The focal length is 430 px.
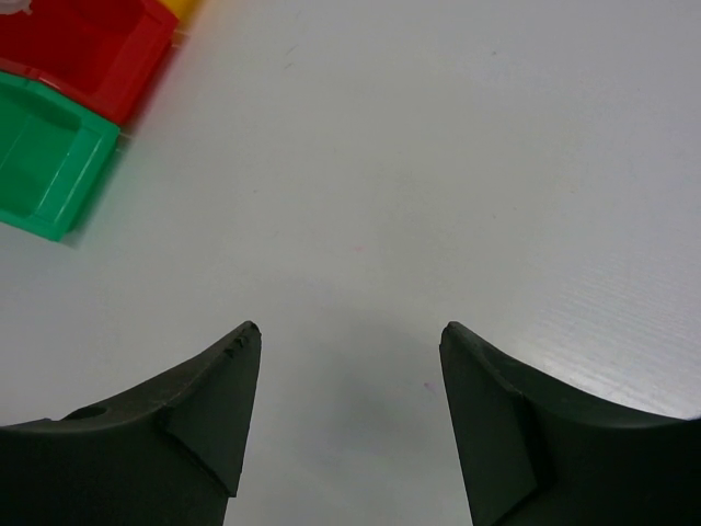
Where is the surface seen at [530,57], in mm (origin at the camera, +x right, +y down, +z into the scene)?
(131, -157, 314)

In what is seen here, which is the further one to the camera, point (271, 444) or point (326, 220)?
point (326, 220)

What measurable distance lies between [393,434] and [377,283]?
0.333 feet

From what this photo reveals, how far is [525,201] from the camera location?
28.8 cm

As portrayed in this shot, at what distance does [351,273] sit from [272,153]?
0.426 feet

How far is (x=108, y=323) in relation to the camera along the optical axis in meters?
0.366

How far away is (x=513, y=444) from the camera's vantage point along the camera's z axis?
8.1cm

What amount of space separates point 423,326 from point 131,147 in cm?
33.0

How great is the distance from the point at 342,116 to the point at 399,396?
223 mm

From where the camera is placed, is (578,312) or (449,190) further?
(449,190)

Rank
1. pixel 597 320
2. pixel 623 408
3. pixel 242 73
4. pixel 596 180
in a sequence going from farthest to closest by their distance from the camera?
pixel 242 73, pixel 596 180, pixel 597 320, pixel 623 408

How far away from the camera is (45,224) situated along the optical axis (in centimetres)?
36.3

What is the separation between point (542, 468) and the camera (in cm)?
6.9

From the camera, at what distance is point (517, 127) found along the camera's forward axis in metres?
0.303

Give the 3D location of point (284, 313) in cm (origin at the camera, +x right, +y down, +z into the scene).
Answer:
(-5.3, 3.5, 31.9)

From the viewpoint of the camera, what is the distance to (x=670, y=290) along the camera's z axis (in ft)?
0.817

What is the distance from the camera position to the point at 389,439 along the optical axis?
27.5 centimetres
